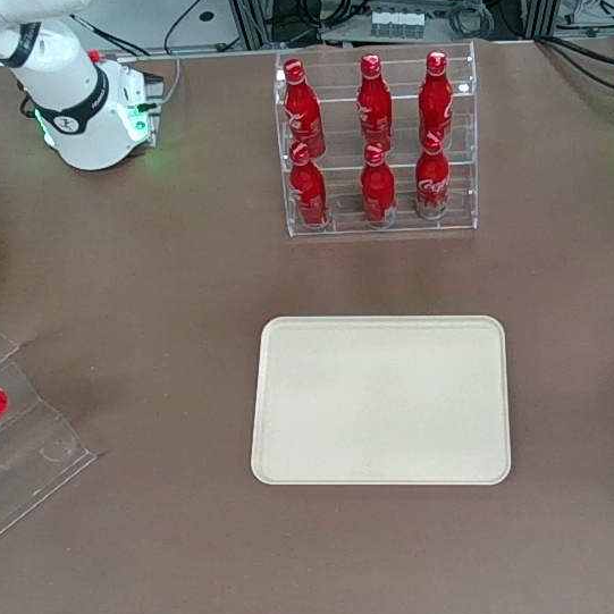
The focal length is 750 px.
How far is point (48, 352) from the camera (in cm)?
118.0
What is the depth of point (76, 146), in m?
1.268
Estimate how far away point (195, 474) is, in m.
1.091
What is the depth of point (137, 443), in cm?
111.2
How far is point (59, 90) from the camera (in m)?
1.149
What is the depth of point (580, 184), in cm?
124.8
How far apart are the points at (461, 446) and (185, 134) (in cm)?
74.5
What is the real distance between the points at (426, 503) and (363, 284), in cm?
36.3
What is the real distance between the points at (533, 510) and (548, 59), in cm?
81.2
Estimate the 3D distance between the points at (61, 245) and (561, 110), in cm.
88.7
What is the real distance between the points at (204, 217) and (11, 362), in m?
0.382
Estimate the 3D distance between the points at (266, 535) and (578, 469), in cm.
45.3
